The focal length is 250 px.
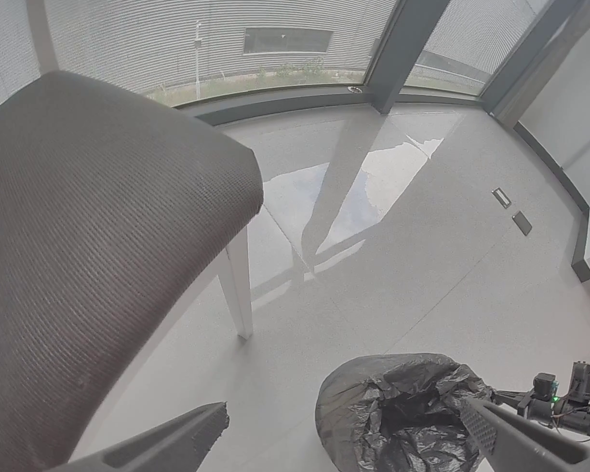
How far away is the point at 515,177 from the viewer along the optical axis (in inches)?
47.71

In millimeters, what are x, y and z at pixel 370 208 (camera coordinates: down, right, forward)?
(-93, 235, 773)

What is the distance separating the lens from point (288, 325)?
0.534 m

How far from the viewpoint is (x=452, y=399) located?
0.278m

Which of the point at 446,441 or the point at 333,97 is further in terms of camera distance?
the point at 333,97

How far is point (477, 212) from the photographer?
2.936ft

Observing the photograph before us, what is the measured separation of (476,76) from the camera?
1502 millimetres

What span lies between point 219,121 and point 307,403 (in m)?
0.890

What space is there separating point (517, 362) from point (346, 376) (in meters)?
0.727

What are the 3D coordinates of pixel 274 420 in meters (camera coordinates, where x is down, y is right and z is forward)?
(0.362, -0.055, 0.417)

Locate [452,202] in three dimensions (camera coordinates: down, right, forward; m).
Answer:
(-0.158, 0.624, 0.888)

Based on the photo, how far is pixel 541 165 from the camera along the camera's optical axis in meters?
1.566

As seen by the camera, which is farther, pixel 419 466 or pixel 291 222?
pixel 291 222

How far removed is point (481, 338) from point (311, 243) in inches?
23.37

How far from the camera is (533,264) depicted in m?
0.813

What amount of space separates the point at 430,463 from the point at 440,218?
78.8 centimetres

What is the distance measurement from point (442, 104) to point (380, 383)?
1885 millimetres

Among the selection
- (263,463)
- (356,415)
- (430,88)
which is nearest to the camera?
(356,415)

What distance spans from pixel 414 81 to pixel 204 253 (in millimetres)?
1656

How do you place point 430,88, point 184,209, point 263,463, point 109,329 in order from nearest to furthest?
point 109,329 → point 184,209 → point 263,463 → point 430,88

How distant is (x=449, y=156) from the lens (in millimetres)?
1085

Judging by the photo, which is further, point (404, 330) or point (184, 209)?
point (404, 330)

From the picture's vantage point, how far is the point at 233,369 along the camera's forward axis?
1.524 feet
